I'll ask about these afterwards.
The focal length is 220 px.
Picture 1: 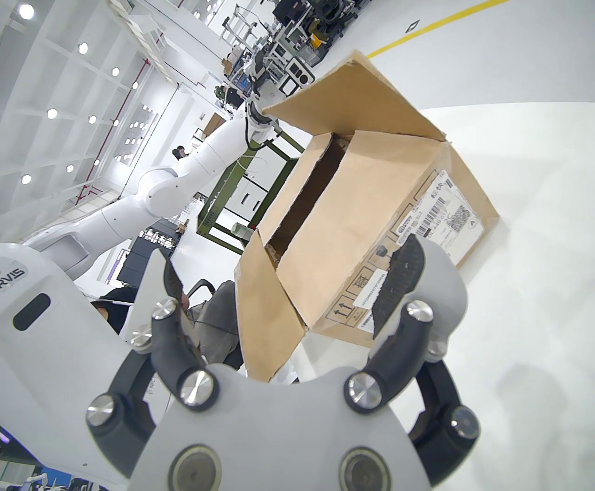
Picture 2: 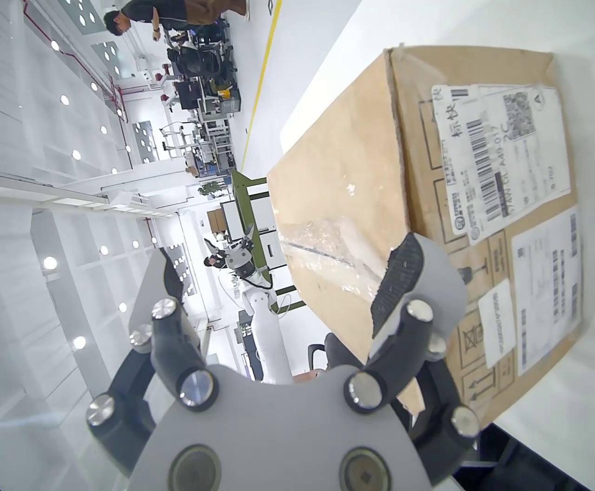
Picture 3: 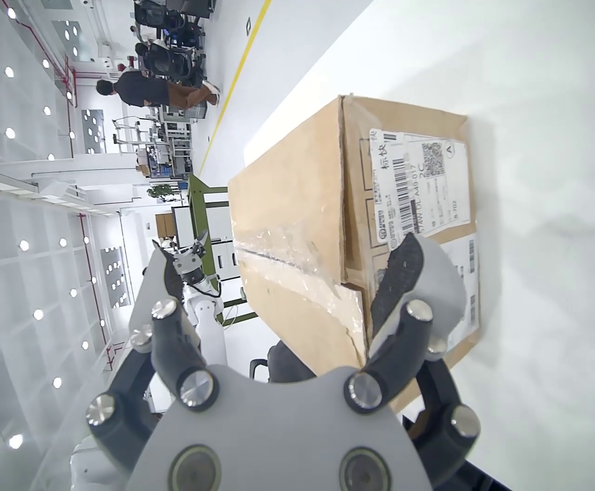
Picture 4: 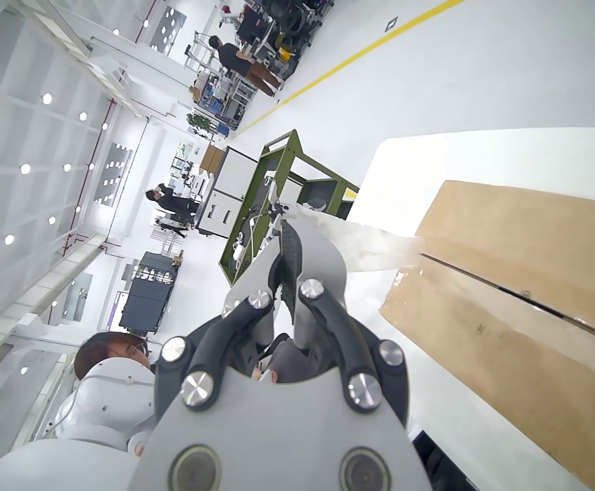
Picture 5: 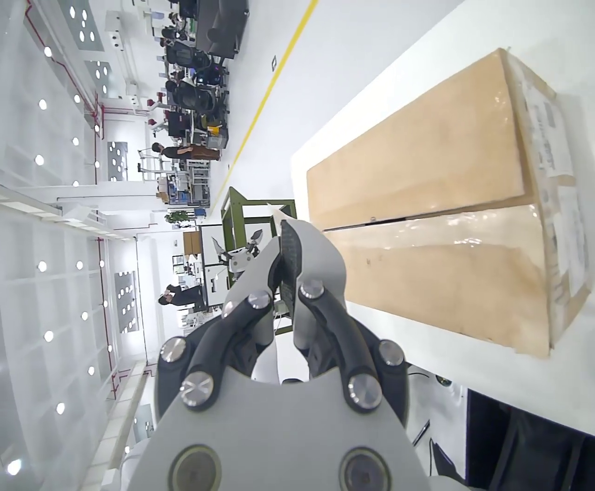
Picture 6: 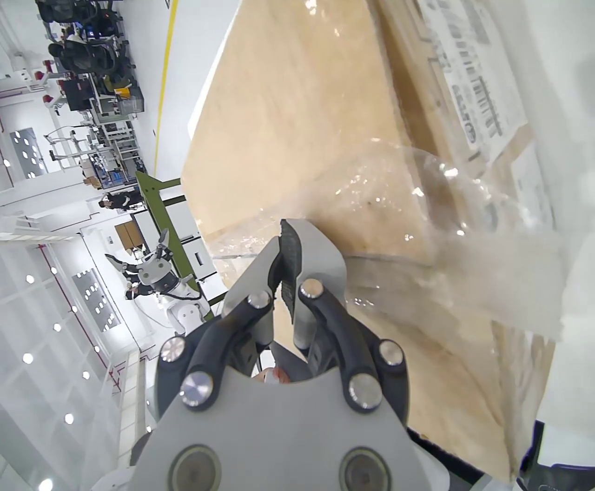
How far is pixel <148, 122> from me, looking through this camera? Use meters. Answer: It's 3.645 m away.
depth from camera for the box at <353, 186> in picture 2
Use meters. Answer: Estimated at 0.149 m.
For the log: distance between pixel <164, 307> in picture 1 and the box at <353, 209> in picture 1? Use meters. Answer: 0.220 m or so.
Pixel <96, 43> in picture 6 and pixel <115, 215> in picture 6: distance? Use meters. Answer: Estimated: 3.871 m.
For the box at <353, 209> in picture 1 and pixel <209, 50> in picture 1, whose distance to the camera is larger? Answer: Pixel <209, 50> in picture 1 is the more distant one.
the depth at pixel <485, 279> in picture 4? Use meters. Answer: I'd estimate 0.251 m.
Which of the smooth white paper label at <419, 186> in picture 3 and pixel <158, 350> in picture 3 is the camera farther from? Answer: The smooth white paper label at <419, 186> in picture 3 is the more distant one.
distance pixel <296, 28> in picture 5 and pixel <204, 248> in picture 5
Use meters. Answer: Around 2.107 m.
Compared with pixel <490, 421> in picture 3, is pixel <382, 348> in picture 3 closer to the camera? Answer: yes
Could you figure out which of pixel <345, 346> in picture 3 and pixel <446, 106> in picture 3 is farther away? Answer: My answer is pixel <446, 106> in picture 3.
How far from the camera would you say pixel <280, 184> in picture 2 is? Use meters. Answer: 0.322 m or so.
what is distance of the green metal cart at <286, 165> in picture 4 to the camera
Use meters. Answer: It's roughly 0.939 m from the lens.
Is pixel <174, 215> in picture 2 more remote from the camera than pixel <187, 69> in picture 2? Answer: yes
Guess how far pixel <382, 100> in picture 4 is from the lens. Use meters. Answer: Approximately 1.693 m.
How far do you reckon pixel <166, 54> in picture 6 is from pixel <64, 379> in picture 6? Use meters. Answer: Best guess: 6.342 m.
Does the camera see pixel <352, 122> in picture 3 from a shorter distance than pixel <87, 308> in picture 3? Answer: yes
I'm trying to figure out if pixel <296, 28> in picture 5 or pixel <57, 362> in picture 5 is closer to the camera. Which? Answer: Pixel <296, 28> in picture 5 is nearer the lens.
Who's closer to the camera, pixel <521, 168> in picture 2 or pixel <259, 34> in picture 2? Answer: Pixel <521, 168> in picture 2 sits closer.
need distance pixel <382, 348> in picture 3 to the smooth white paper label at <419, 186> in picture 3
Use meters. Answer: About 0.140 m, straight-line.
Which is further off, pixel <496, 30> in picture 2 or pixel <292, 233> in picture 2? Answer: Probably pixel <292, 233> in picture 2.
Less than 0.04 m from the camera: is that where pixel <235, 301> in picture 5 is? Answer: no
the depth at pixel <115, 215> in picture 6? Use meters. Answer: The camera is 5.604 m from pixel <115, 215> in picture 6.
